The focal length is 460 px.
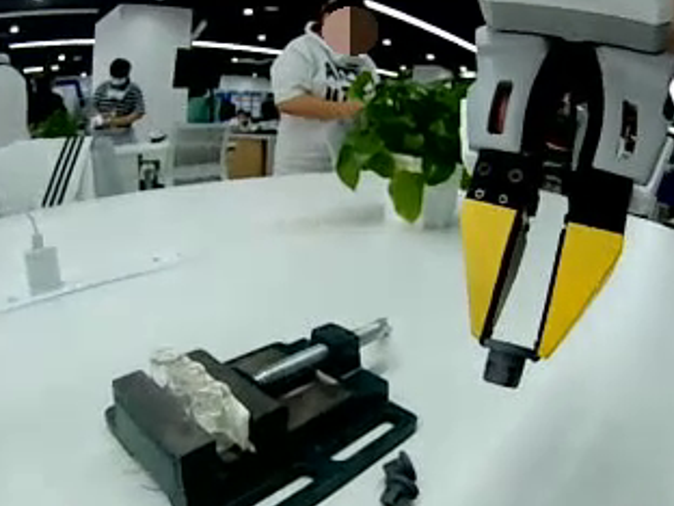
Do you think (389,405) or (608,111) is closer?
(608,111)

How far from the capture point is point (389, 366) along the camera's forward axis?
344mm

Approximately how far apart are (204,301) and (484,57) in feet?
1.179

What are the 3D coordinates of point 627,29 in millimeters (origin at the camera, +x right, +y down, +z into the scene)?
(106, -90, 132)

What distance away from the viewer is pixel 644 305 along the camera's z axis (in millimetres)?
542

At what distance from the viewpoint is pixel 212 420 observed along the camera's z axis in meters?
0.198

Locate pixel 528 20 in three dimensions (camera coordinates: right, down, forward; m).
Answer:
(0.074, -0.096, 0.155)

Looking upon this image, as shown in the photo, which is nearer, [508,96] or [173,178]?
[508,96]

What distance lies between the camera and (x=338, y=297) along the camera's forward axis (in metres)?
0.475

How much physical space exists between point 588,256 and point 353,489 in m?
0.163

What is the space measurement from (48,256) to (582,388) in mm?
540

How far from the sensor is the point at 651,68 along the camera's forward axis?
0.138 meters

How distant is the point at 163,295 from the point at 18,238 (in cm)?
45.2

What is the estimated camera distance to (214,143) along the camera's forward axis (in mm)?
3131

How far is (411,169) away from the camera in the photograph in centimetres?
76.3

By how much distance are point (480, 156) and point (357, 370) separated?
17.2 cm

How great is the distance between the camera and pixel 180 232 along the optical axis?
717mm

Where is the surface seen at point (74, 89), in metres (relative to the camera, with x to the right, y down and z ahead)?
(-3.327, -2.263, 4.985)

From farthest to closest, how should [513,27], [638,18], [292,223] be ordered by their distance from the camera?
[292,223]
[513,27]
[638,18]

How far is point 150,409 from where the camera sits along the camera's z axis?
0.657 feet

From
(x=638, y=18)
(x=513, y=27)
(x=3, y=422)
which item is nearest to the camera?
(x=638, y=18)

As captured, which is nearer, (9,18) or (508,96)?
(508,96)

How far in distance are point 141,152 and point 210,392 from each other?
3.149m
